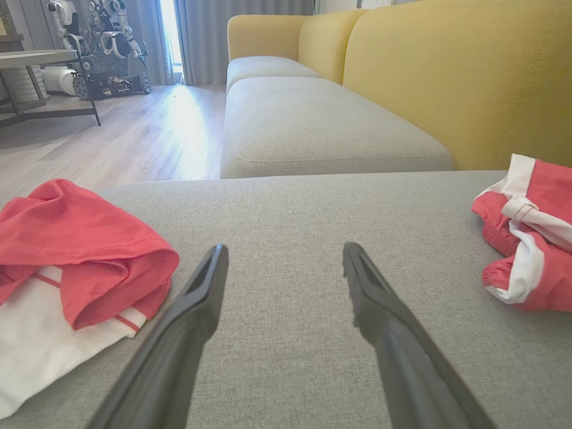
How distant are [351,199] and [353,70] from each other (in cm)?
126.9

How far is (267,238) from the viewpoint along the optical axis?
31.8cm

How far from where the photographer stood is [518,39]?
0.588 m

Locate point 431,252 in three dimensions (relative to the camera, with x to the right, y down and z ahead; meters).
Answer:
(0.150, 0.039, 0.299)

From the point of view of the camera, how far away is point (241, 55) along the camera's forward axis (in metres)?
2.686

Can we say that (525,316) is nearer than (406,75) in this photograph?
Yes

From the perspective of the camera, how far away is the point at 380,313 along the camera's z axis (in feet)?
0.244

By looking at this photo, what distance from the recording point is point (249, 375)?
0.641 feet

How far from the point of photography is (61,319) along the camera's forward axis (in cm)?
20.0

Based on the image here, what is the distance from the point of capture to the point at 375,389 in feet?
0.620

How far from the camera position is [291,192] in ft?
1.370

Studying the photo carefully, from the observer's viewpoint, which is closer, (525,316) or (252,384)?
(252,384)

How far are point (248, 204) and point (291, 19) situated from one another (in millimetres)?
2781

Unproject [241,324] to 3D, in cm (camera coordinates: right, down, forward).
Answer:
(-3.6, 8.8, 22.7)

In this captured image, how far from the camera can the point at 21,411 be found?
0.563 ft

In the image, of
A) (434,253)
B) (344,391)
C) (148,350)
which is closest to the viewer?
(148,350)

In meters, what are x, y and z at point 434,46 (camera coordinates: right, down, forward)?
(0.426, -0.481, 0.840)

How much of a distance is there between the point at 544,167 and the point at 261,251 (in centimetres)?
31.6

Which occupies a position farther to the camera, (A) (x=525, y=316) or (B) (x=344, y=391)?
(A) (x=525, y=316)

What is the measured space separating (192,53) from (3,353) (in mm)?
3815

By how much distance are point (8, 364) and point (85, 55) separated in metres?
3.504

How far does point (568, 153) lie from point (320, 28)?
171.3cm

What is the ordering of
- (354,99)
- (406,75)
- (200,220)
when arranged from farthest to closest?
(354,99), (406,75), (200,220)
